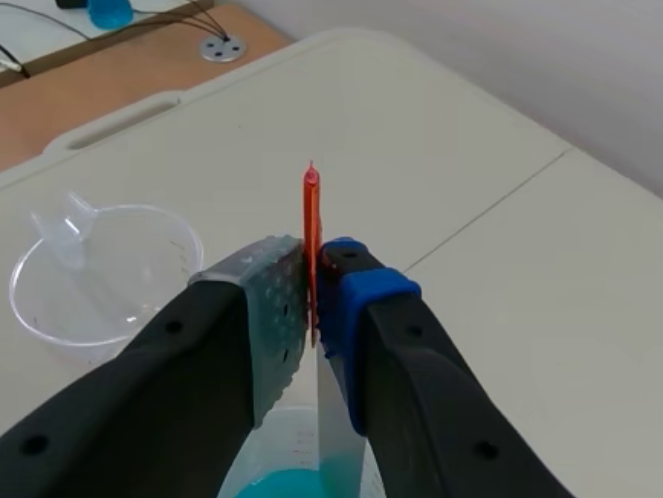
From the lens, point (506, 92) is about 70.9 centimetres away.
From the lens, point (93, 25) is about 99.4 centimetres away.
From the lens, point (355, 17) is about 84.7 centimetres away.
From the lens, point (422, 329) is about 9.1 centimetres away.
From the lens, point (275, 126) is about 51.5 centimetres away.
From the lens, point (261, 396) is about 11.3 centimetres away.
